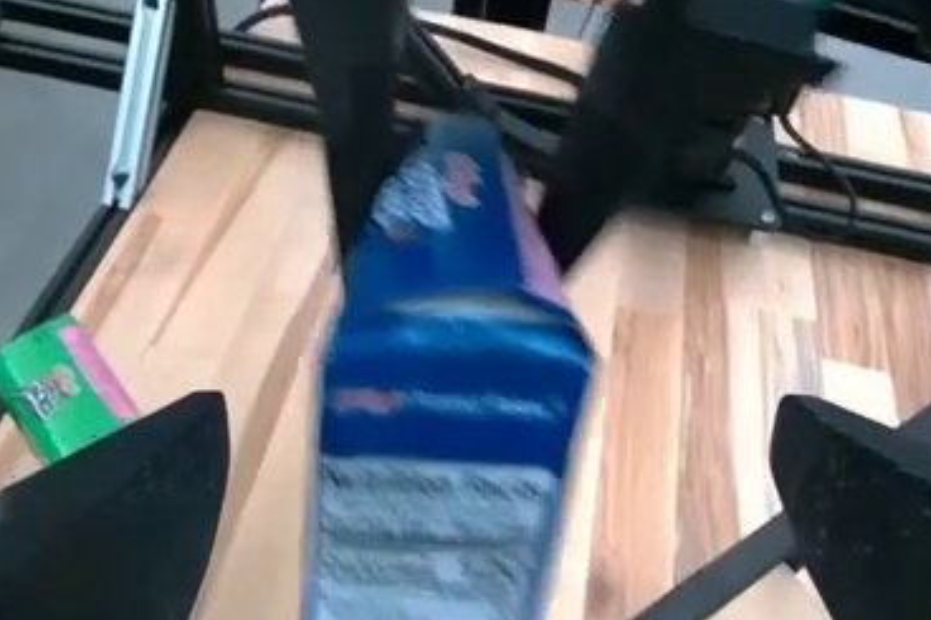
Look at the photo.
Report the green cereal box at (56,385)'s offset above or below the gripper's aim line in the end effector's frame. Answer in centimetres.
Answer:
Go 9 cm down.
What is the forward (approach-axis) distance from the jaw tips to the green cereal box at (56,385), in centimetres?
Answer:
18 cm forward.
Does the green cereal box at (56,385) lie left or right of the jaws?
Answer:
It's left for the green cereal box at (56,385).
